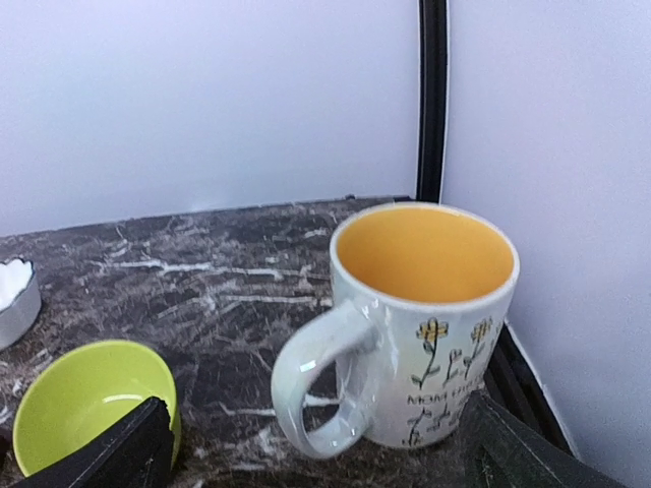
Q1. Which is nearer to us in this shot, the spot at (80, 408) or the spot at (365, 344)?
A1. the spot at (365, 344)

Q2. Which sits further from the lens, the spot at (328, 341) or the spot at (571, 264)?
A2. the spot at (571, 264)

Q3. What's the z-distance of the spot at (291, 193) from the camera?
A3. 0.522 m

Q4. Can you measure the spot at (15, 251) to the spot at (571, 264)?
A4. 0.726 m

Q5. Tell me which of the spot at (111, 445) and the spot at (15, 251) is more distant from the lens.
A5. the spot at (15, 251)

